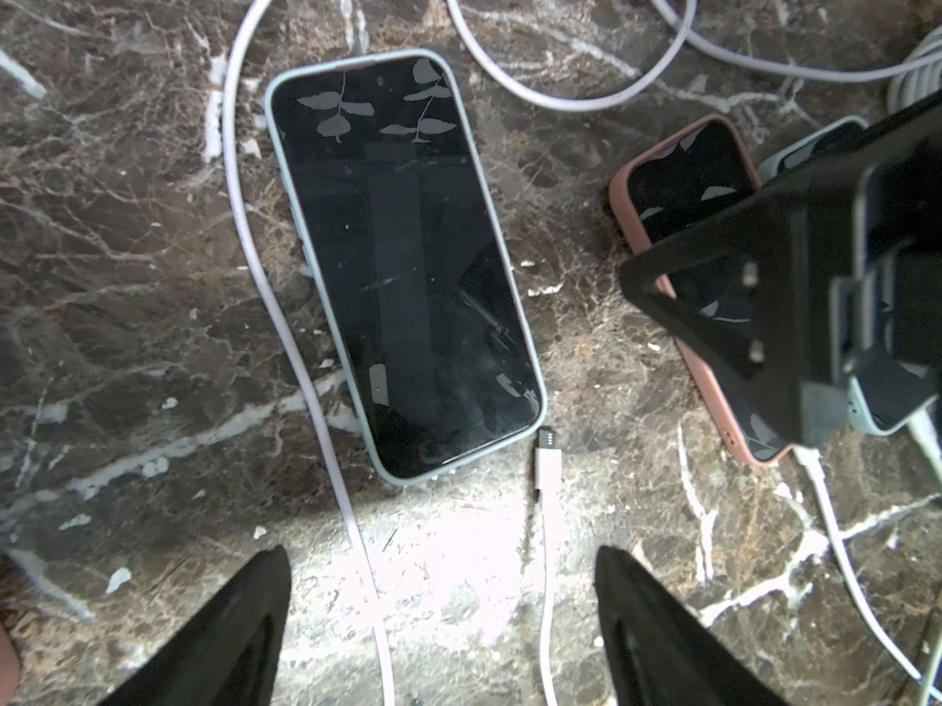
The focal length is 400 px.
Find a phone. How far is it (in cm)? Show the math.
Location: (370, 128)
Opposite edges: (348, 59), (468, 463)
Span in the image = sqrt((468 - 348)**2 + (463 - 59)**2) = 421 px
Real span ~ 15.4 cm
Distance = focal length * real span / span in the image = 400 * 15.4 / 421 = 14.6 cm
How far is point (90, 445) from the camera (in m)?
0.133
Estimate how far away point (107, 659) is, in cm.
13.1
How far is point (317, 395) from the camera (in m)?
0.149
